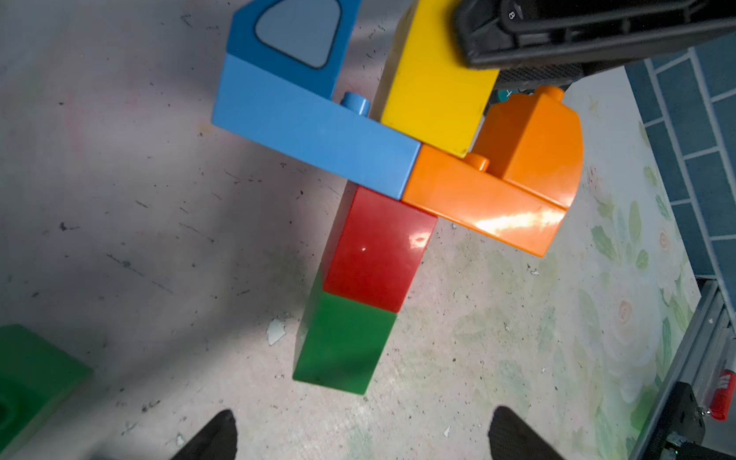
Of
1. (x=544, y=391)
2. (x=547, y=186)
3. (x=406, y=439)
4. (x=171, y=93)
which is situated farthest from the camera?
(x=544, y=391)

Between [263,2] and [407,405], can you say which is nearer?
[263,2]

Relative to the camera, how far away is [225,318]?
0.474ft

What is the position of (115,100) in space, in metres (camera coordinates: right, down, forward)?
(-0.117, -0.056, 0.137)

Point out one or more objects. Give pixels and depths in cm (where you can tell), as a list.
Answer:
- green brick [344,342]
- orange brick [536,139]: 10.2 cm
- red brick [378,249]: 10.2 cm
- light blue brick [317,136]: 8.9 cm

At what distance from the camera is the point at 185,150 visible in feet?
0.484

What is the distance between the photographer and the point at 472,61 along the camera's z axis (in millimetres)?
84

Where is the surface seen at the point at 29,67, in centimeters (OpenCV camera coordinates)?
(-14.3, -6.4, 12.5)

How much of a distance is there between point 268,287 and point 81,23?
14.1cm

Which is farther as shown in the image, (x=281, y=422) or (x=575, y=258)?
(x=575, y=258)

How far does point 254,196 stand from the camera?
0.160 m

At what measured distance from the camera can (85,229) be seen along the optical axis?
12.5 centimetres

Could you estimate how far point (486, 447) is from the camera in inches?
8.24

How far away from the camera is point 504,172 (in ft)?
0.328

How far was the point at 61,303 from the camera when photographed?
0.118 metres

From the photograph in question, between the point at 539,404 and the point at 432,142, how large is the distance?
25.4 centimetres

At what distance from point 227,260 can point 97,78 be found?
0.095 metres

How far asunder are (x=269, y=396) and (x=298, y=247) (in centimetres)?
7.4
